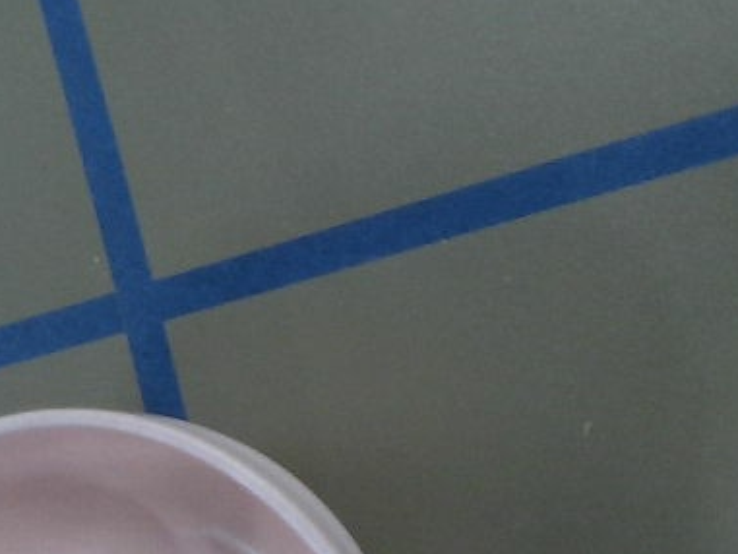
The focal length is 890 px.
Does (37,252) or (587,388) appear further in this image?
(37,252)

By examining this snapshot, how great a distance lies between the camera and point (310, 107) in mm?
203

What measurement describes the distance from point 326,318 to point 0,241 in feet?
0.277

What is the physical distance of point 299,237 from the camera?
0.203 meters

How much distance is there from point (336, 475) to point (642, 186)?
0.092 meters

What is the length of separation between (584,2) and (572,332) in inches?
2.79

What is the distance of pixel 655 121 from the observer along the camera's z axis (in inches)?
7.46

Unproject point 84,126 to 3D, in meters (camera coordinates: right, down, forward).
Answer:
(-0.069, -0.036, 0.212)

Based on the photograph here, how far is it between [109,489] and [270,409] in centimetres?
3.9

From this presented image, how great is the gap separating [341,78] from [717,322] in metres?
0.096

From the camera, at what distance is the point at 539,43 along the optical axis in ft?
0.635

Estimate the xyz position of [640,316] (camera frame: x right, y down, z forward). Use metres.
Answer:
(0.057, 0.008, 0.190)

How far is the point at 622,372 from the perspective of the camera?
0.627 ft

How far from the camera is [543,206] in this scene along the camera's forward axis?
0.193 m

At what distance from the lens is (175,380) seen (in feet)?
0.687

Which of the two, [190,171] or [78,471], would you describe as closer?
[78,471]

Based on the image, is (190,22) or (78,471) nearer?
(78,471)

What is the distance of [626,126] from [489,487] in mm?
82

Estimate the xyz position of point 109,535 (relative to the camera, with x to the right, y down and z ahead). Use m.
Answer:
(-0.057, 0.057, 0.197)

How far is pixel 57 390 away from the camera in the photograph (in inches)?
8.45

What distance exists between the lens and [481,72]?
7.70 inches
